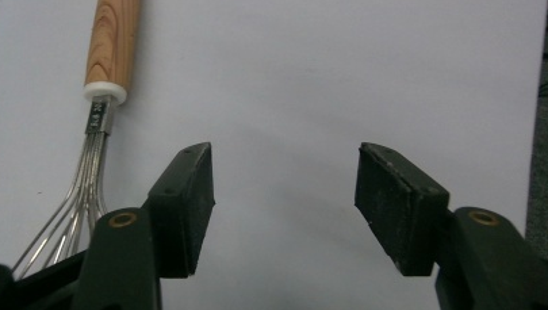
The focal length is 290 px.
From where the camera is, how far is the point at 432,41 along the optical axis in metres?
0.172

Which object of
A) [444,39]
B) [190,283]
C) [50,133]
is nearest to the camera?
[190,283]

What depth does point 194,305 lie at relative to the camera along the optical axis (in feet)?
0.419

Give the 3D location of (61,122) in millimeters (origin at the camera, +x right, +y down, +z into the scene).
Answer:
(-113, -17, 152)

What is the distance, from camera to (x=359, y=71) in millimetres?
164

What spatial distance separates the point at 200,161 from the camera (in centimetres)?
9.1

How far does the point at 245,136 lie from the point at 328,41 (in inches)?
2.94

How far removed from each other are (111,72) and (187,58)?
0.138 feet

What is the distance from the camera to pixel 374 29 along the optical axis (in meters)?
0.173

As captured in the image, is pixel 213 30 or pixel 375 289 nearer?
pixel 375 289

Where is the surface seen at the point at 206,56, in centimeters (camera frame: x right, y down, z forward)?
(-3.8, -5.6, 16.6)

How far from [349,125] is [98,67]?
12.7 cm

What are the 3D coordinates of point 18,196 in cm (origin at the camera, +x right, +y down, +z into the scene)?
(-12.6, 2.1, 14.0)

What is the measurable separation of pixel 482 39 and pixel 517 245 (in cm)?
15.7

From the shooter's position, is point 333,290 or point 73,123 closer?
point 333,290

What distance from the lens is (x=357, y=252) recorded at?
13.6 cm

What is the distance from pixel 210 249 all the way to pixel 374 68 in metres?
0.129

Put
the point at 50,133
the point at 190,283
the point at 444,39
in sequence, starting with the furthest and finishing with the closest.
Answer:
the point at 444,39 → the point at 50,133 → the point at 190,283

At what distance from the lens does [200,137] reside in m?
0.151

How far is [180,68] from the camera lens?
16.3 centimetres

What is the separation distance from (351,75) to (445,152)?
6.4 centimetres

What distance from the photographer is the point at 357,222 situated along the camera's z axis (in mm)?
140
